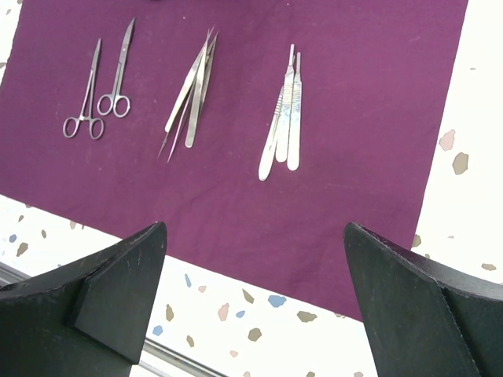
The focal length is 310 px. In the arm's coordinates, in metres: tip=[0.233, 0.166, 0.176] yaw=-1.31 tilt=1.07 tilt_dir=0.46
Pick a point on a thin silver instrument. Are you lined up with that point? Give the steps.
Thin silver instrument: at (294, 141)
Going straight down, the gripper lands at: (313, 236)
Error right in the picture ≈ -0.015 m
Error up in the picture ≈ 0.095 m
Picture right, in the arm's axes = (cos(yaw), sin(yaw)) = (cos(-1.31), sin(-1.31)) = (0.258, -0.966)
Picture up, in the arm's axes = (-sin(yaw), cos(yaw)) = (0.966, 0.258)
Move = error right · picture right + error up · picture up = -0.015 · (0.258, -0.966) + 0.095 · (0.966, 0.258) = (0.088, 0.039) m
Target = tip + move = (0.233, 0.166) + (0.088, 0.039) = (0.321, 0.205) m
Length of the move = √(0.088² + 0.039²) = 0.096 m
Lined up (within 0.02 m)? 0.096 ≥ 0.02, so no
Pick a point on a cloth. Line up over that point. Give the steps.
Cloth: at (378, 58)
Going straight down, the gripper lands at: (313, 236)
Error right in the picture ≈ 0.070 m
Error up in the picture ≈ 0.170 m
Picture right, in the arm's axes = (cos(yaw), sin(yaw)) = (cos(-1.31), sin(-1.31)) = (0.258, -0.966)
Picture up, in the arm's axes = (-sin(yaw), cos(yaw)) = (0.966, 0.258)
Move = error right · picture right + error up · picture up = 0.070 · (0.258, -0.966) + 0.170 · (0.966, 0.258) = (0.182, -0.024) m
Target = tip + move = (0.233, 0.166) + (0.182, -0.024) = (0.415, 0.142) m
Length of the move = √(0.182² + (-0.024)²) = 0.184 m
Lined up already (within 0.02 m)? 0.184 ≥ 0.02, so no
